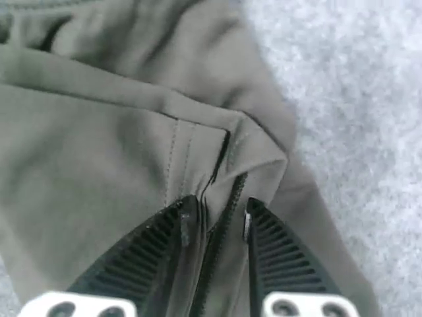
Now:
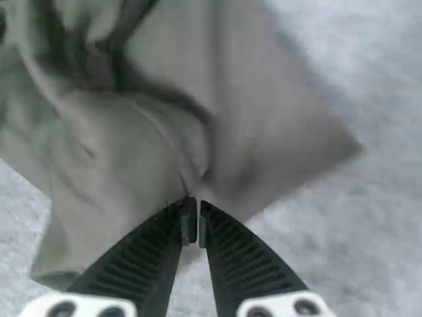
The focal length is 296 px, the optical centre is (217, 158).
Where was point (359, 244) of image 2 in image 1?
out of view
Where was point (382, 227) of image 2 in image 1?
out of view
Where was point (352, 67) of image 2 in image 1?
[400, 267]
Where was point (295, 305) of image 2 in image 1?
on the gripper
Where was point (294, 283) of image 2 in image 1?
on the gripper
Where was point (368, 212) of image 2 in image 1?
out of view
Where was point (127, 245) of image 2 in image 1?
on the gripper
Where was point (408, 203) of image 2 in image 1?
out of view
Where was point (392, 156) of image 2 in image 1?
out of view
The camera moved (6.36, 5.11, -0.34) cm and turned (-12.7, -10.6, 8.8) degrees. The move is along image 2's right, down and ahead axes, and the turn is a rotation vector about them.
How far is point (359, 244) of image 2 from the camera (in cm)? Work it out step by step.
Match in image 1: out of view, so can't triangulate
Estimated depth ≈ 18.5 cm
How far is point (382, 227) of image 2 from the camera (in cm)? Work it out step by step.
Match in image 1: out of view, so can't triangulate
Estimated depth ≈ 18.0 cm
